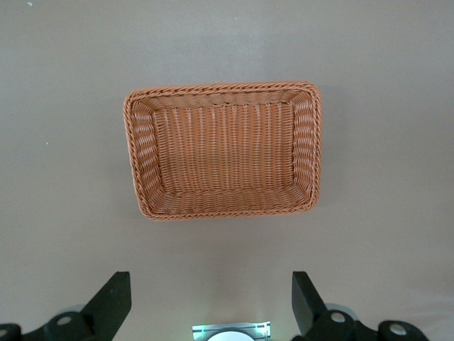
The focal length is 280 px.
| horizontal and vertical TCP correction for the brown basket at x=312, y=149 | right 16.2 centimetres / up 7.6 centimetres |
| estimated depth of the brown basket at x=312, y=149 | 50.2 centimetres |
